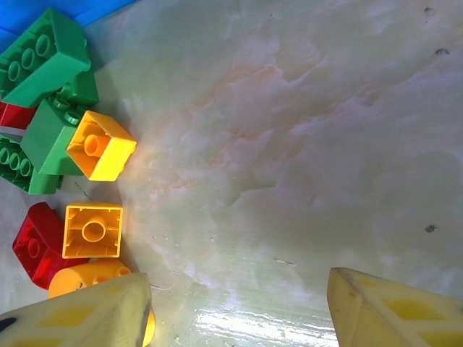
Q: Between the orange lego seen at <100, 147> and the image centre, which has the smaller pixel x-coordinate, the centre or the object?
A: the object
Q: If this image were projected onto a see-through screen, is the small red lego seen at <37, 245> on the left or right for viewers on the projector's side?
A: left
